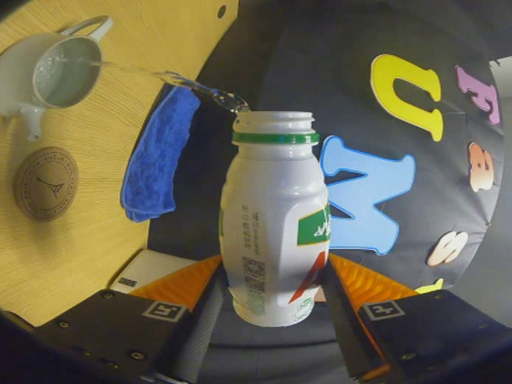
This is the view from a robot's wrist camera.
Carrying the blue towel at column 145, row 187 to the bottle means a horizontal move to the right in the frame.
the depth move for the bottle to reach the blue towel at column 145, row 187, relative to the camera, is farther
